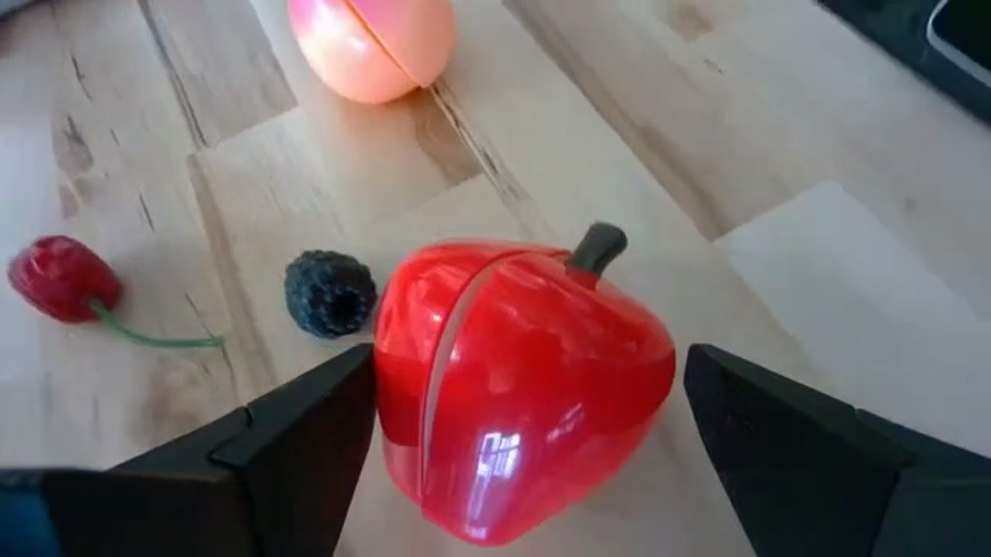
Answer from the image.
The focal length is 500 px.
Gripper needs to face the blackberry near <329, 291>. What's the shift across and up/down?
A. left: 5.4 centimetres and up: 1.0 centimetres
B. right: 5.4 centimetres and up: 1.0 centimetres
A. left: 5.4 centimetres and up: 1.0 centimetres
What is the lateral distance, with direction, from the gripper tips to the dark stem near <596, 249>, in cm?
right: 0.8 centimetres
What tool-frame translation puts the tip on the cherry near <62, 279>?
A. left: 13.2 centimetres, up: 0.9 centimetres and forward: 3.3 centimetres
B. right: 13.2 centimetres, up: 0.9 centimetres and forward: 3.3 centimetres
A. left: 13.2 centimetres, up: 0.9 centimetres and forward: 3.3 centimetres
